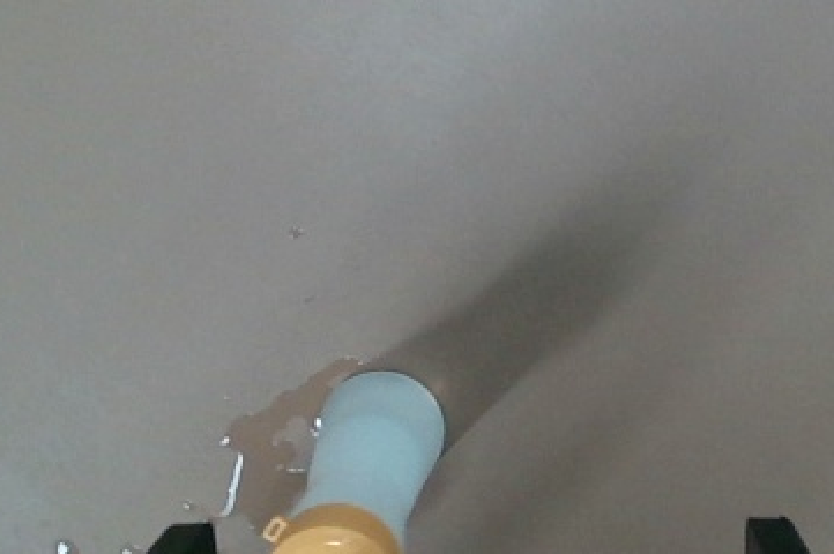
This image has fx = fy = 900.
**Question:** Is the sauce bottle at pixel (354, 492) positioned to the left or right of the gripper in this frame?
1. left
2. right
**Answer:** 1

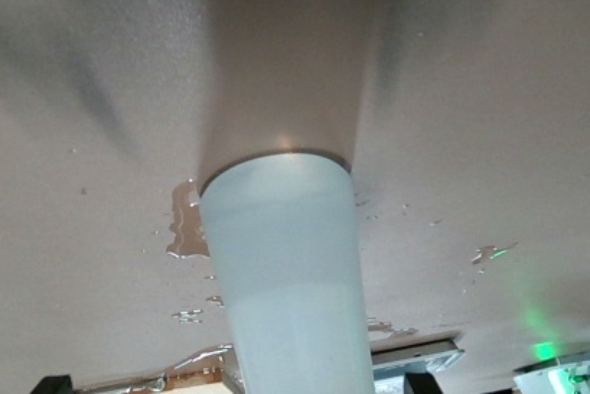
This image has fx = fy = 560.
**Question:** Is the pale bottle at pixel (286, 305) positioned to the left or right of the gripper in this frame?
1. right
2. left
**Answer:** 1

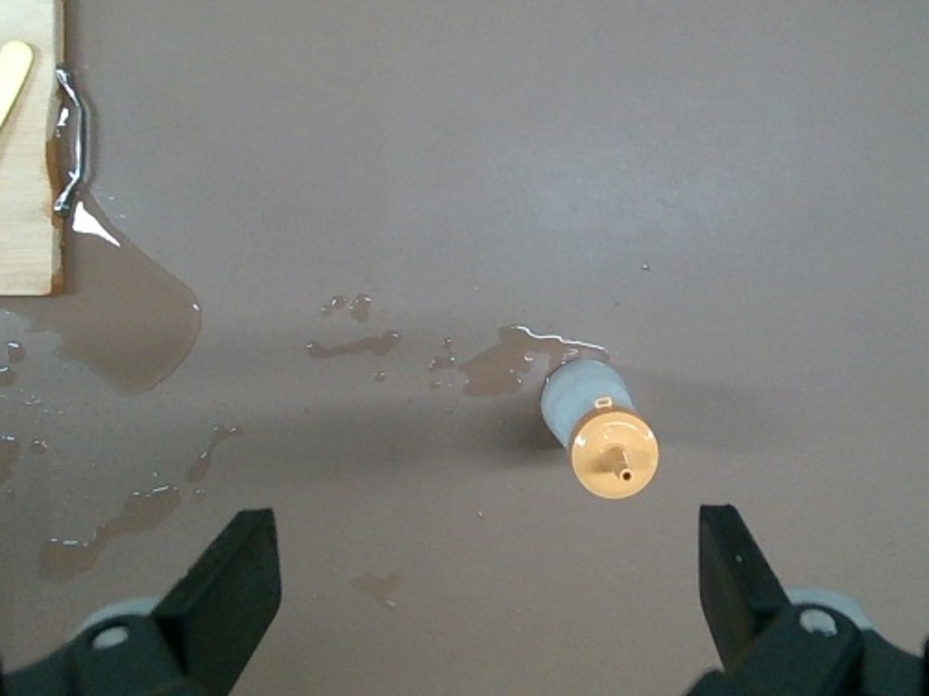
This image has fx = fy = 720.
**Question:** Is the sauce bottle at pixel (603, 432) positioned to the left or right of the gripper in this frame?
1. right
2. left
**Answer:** 1

